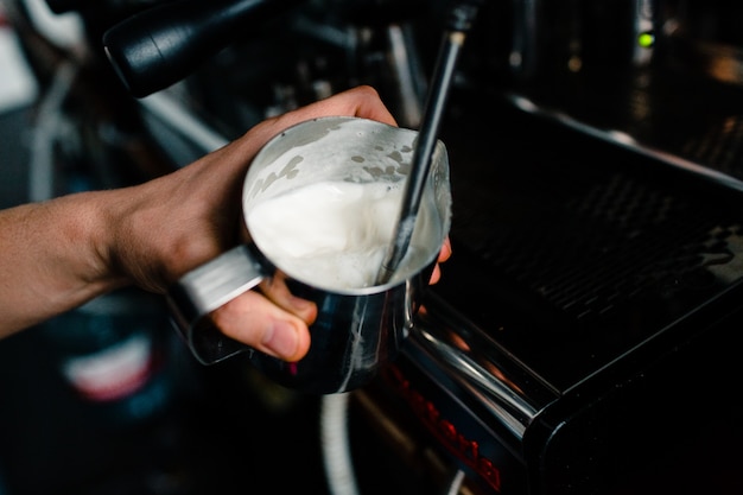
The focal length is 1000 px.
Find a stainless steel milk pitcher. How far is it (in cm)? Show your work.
Position in the image: (341, 310)
Edge pixels: (258, 367), (398, 129)
Apparent size = √((398 - 258)² + (367 - 129)²) = 276 px
Physical size ≈ 11.5 cm
Depth = focal length · physical size / apparent size = 1000 · 11.5 / 276 = 41.7 cm
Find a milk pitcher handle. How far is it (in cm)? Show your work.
Position in the image: (210, 298)
Edge pixels: (191, 351), (237, 246)
Apparent size = √((237 - 191)² + (351 - 246)²) = 115 px
Physical size ≈ 4.4 cm
Depth = focal length · physical size / apparent size = 1000 · 4.4 / 115 = 38.3 cm
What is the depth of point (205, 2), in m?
0.49
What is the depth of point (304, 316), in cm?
39.1
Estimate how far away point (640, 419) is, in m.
0.49
